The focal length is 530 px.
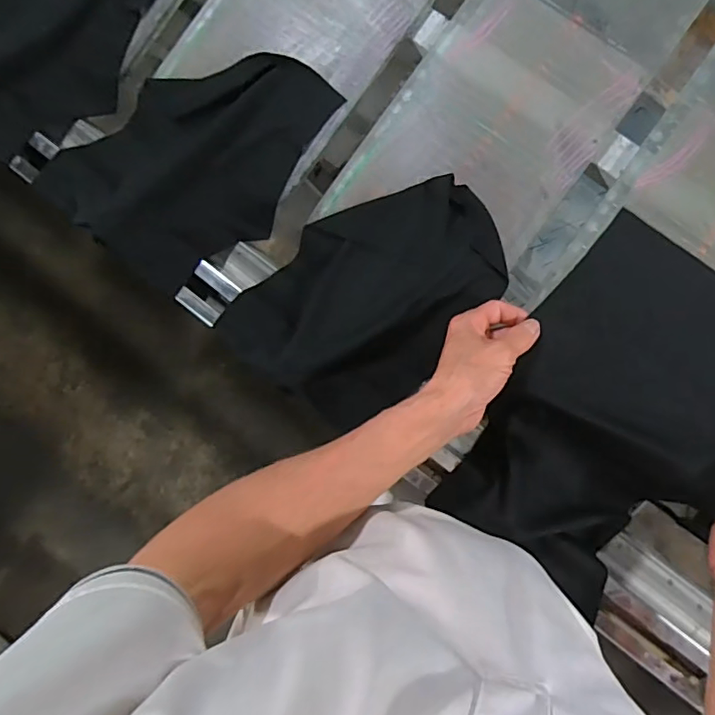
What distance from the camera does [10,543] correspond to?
1495 mm

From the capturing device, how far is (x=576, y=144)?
0.457m

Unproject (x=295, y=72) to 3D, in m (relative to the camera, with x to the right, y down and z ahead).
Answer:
(-0.058, -0.282, 0.511)

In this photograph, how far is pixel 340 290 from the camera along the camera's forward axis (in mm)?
502

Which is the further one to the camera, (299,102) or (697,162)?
(299,102)

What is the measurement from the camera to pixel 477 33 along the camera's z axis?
0.475 metres

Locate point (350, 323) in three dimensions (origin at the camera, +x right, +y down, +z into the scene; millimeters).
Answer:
(-3, -34, 496)

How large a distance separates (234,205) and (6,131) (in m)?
0.221

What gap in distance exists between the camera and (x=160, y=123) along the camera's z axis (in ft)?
1.746

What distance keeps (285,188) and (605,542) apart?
44.8 cm

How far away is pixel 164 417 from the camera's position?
1.328 m

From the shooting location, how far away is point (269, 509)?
1.210ft

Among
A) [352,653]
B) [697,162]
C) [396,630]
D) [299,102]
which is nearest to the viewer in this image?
[352,653]

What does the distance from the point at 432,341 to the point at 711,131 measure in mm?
324

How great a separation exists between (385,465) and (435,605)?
0.400ft

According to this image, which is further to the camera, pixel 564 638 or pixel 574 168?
pixel 574 168

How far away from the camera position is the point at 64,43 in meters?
0.536

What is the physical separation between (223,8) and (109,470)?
1.108m

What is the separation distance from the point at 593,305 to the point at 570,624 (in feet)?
0.858

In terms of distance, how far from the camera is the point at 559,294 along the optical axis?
45.6cm

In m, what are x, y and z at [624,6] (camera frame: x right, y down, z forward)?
(0.251, -0.332, 0.440)

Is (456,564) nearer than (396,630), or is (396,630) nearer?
(396,630)

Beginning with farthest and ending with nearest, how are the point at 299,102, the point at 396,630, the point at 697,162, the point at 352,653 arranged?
the point at 299,102
the point at 697,162
the point at 396,630
the point at 352,653
